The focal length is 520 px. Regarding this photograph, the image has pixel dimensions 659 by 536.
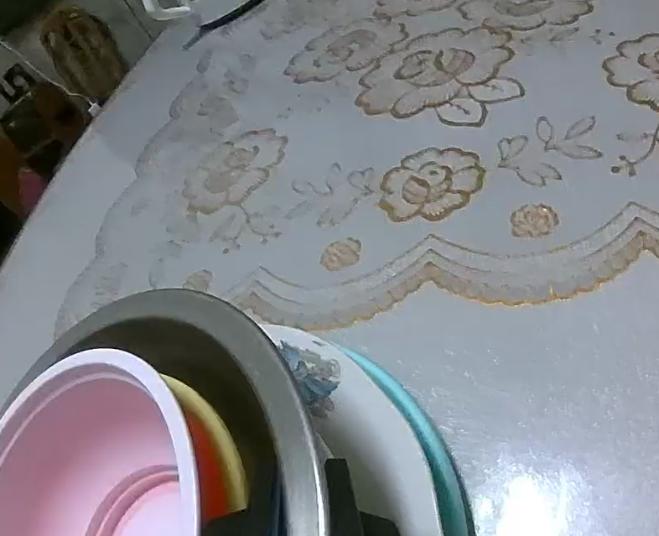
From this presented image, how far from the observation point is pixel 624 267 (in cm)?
17.8

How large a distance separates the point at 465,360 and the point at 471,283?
0.117 ft

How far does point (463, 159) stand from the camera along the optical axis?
257 mm

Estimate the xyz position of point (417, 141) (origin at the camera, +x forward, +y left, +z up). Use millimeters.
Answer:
(283, -50, 72)

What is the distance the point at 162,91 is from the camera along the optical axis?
22.63 inches

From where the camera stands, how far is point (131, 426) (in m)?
0.16

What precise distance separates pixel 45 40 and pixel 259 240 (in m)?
2.43

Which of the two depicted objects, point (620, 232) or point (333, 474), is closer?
point (333, 474)

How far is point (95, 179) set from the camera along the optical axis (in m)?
0.50

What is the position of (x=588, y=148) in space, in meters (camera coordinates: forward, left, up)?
(0.223, -0.125, 0.061)

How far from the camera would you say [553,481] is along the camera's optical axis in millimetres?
143

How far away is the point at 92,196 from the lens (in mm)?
470

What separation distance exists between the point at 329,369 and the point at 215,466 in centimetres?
5.7

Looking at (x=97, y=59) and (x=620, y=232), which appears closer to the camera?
(x=620, y=232)

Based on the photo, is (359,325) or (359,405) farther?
(359,325)

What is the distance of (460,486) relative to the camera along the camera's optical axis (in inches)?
6.17

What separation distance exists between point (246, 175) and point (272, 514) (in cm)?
27.9

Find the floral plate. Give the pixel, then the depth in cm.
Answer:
[350, 405], 15.3 cm
